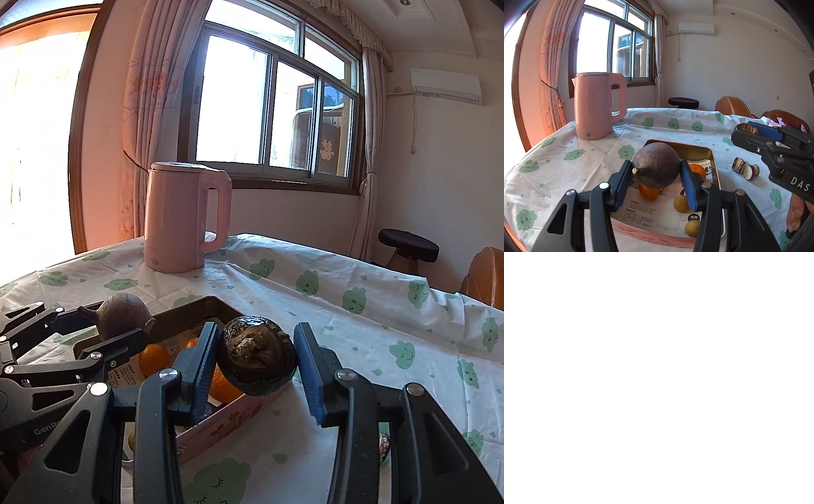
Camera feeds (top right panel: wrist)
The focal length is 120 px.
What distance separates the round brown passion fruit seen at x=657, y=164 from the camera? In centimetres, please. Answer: The depth is 10.0 centimetres.
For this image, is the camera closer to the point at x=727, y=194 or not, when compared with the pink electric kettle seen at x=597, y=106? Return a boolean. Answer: True
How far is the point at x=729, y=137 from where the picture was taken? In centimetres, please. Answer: It's about 39.3 centimetres away.
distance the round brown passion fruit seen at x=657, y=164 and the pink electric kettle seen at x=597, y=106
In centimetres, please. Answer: roughly 31.2 centimetres
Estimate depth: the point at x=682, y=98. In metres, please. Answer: About 2.301 metres from the camera.
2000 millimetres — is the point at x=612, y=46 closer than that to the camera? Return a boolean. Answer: True
